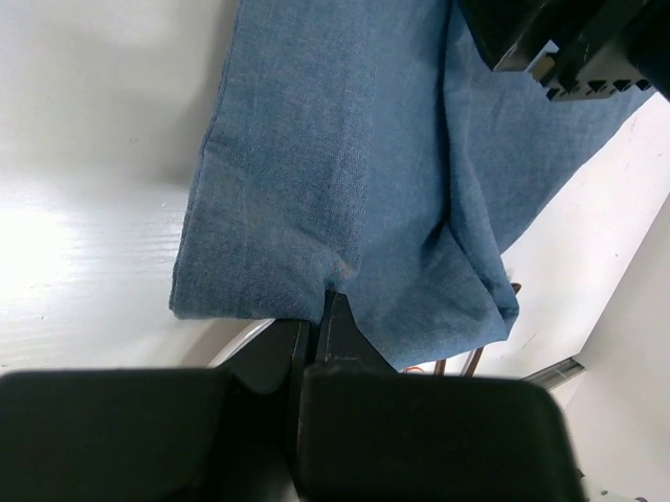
**Question:** From this vantage point, how far off is the spot at pixel [222, 462] in mm? A rough figure will do. Leave out the unit.
**Answer:** 44

**Question:** 100mm — is the spot at pixel [427, 45] closer than that to the camera?
**Answer:** no

**Question:** Range to the spot at pixel [72, 147] in mm? A rough figure will do. Leave out the unit.
**Answer:** 140

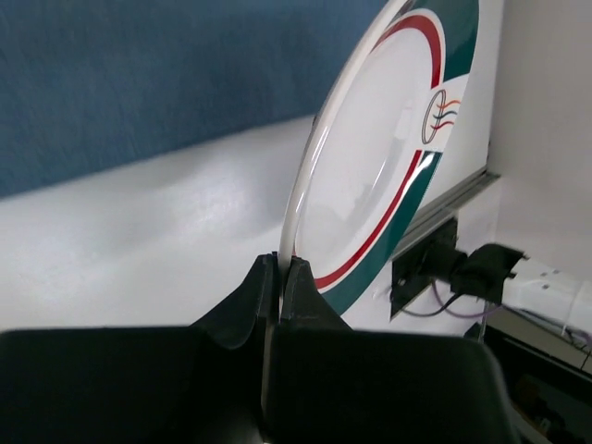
**Question:** From this vantage point, how far off is the spot at pixel [542, 303] in mm? A rough figure will do. Leave out the unit.
**Answer:** 476

**Question:** 490mm — is the spot at pixel [575, 204] closer than that to the camera?
**Answer:** no

**Question:** Range to the spot at pixel [482, 124] in mm? A rough figure will do. Leave out the unit.
**Answer:** 654

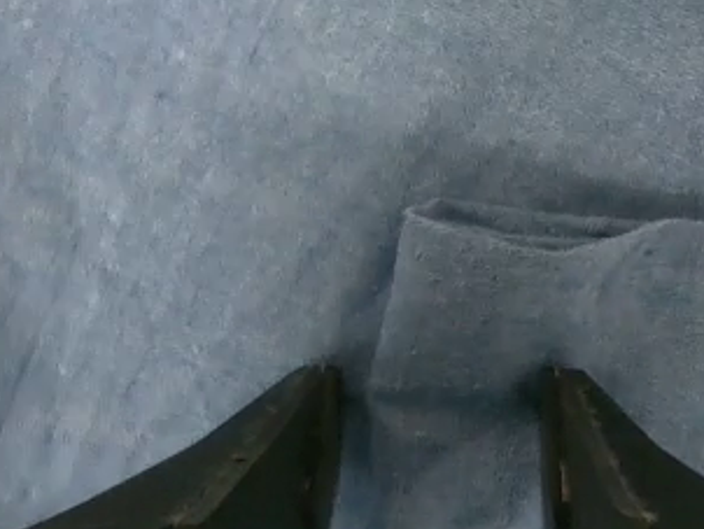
**Question:** From this vantage point, how far off is the spot at pixel [103, 329] in mm? A rough figure will do. Leave out the unit.
**Answer:** 144

**Question:** 200mm — is the spot at pixel [101, 350] closer than that to the camera?
**Answer:** yes

**Question:** Range to the spot at pixel [159, 238] in mm? A rough figure will do. Leave out the unit.
**Answer:** 138

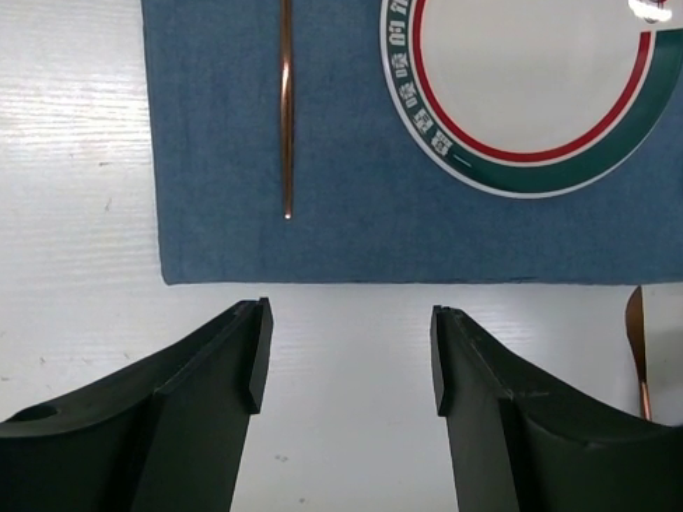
**Question:** From this vantage point, how far off is the spot at pixel [643, 179] in mm? A rough figure will do. Leave out the unit.
**Answer:** 377

**Question:** 500mm — is the spot at pixel [420, 98] closer than that to the camera?
**Answer:** yes

**Question:** Range to the spot at pixel [146, 409] in mm? A rough figure will do. Leave out the unit.
**Answer:** 81

